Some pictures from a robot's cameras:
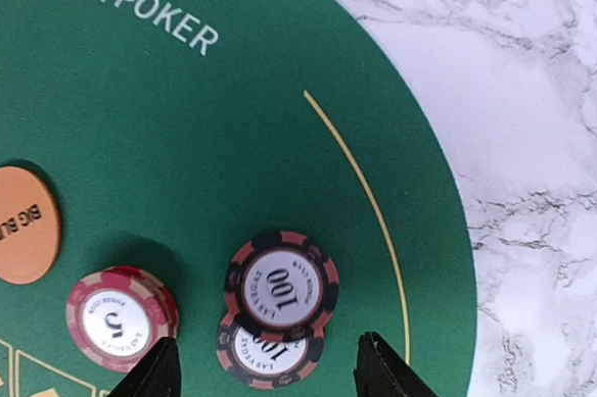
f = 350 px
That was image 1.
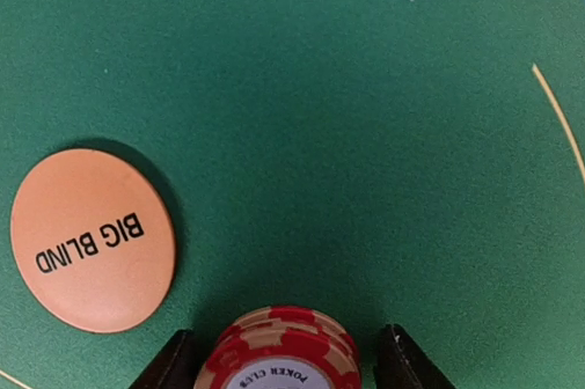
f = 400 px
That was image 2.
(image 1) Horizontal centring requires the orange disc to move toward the right.
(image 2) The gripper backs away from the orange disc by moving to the right.
